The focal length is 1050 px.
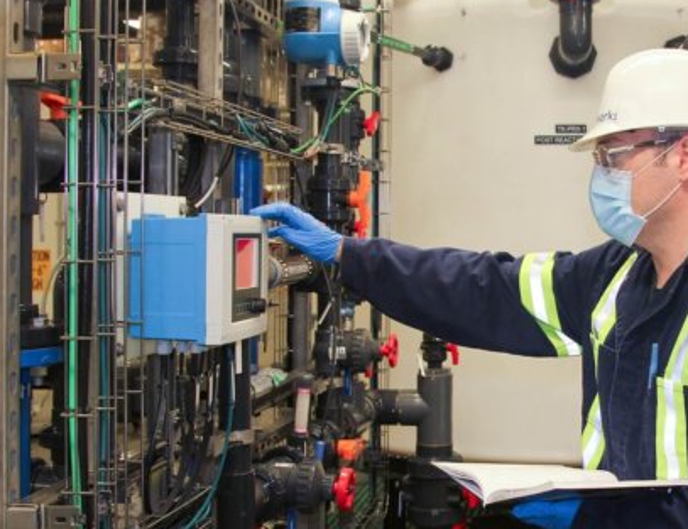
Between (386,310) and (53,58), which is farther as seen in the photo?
(386,310)

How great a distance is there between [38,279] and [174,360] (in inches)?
161

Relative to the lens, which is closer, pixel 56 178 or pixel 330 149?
pixel 56 178

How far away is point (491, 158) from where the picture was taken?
13.9ft

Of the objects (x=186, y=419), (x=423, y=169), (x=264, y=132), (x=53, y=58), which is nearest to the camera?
(x=53, y=58)

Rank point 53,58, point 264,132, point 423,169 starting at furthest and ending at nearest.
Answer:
point 423,169, point 264,132, point 53,58

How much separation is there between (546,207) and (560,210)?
0.06 meters

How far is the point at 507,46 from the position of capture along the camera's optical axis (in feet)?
13.7

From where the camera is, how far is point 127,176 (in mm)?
1882

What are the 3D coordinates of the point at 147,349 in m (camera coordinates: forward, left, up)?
(1.98, 0.37, -0.16)

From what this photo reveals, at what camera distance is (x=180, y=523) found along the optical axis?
222 centimetres

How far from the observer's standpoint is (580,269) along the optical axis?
2.30 metres

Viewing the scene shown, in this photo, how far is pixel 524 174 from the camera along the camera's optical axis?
4.18m

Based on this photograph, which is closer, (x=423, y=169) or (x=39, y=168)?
(x=39, y=168)

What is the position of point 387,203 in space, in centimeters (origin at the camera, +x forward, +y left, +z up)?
(419, -18, 24)

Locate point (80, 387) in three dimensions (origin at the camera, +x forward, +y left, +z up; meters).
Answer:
(1.81, 0.45, -0.21)

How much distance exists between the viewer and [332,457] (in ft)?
10.1

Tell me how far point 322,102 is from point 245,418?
111 centimetres

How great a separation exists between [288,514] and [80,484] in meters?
1.12

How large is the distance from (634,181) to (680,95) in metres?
0.18

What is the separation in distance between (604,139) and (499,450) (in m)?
2.34

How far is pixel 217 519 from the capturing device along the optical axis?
91.8 inches

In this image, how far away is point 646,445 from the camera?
73.8 inches
